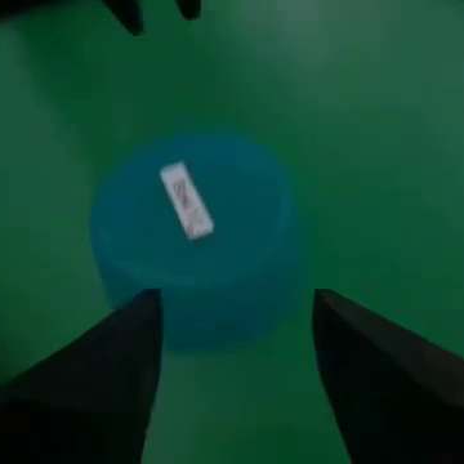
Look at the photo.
Query: Along the line the hand is pointing, how far ahead of the fingertips does the plain blue bowl seen at (227, 276) lie?
Result: 2.4 in
Query: Check whether the end effector's approach axis comes within 2 in of the plain blue bowl seen at (227, 276). Answer yes or no.
Result: Yes
